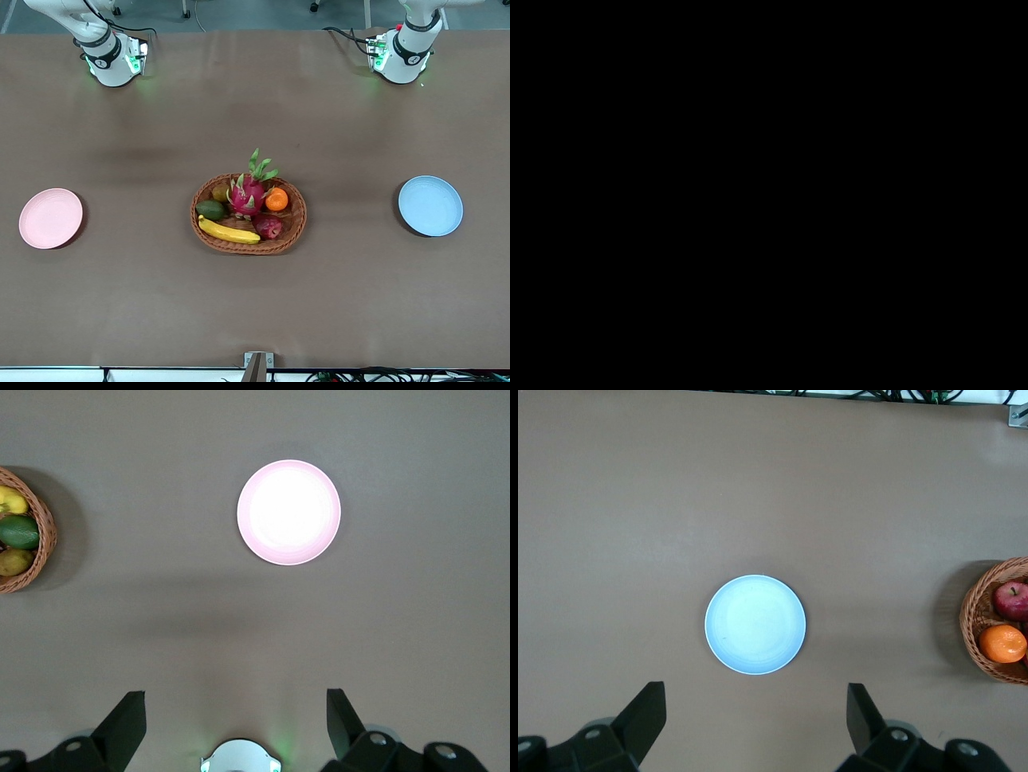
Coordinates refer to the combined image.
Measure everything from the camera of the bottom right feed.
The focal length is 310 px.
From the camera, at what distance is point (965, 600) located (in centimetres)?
59.7

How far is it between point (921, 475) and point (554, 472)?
748mm

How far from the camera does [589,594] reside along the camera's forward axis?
63.3 cm

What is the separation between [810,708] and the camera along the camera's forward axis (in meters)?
0.645

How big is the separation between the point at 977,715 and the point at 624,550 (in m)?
0.816

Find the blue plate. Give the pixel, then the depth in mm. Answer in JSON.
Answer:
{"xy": [756, 624], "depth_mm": 632}

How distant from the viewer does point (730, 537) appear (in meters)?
0.631

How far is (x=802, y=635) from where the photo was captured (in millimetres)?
619

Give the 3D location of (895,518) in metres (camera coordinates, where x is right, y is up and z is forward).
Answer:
(0.246, 0.137, 0.632)

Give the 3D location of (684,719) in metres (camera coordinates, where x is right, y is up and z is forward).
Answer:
(-0.190, -0.283, 0.645)

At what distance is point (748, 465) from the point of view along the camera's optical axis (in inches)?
24.62

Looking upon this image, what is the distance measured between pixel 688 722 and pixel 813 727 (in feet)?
0.864

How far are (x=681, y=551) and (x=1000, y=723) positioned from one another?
76.0 centimetres

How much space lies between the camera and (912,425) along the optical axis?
0.626 metres

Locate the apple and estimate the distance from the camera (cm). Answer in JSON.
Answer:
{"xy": [1012, 598], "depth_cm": 57.2}

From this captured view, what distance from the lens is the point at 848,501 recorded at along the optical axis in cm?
63.0
